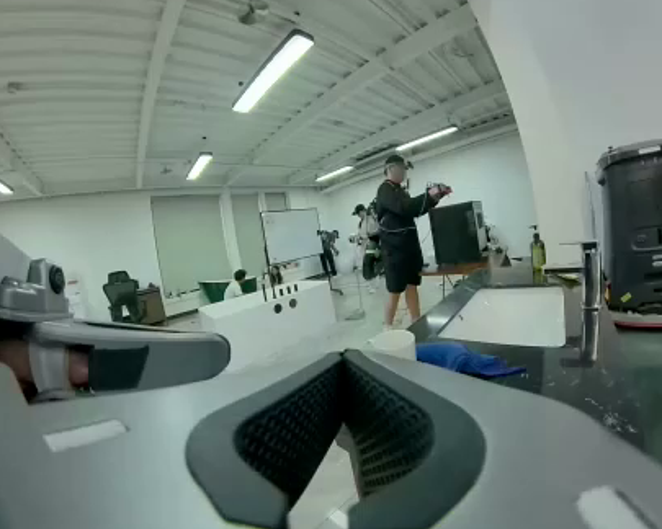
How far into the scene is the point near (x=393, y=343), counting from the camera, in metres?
Approximately 0.47 meters.
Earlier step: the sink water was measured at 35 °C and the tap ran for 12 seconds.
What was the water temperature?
The water was measured at 35 °C.
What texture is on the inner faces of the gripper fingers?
They have a dark, grid-like mesh texture.
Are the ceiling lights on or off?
The ceiling lights are on.
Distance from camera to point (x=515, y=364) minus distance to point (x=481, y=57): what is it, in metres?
Approximately -1.63 meters.
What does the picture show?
A wide-angle view past a gripper shows a white room with a sink, a blue cloth on a dark counter, and people standing and working farther back.
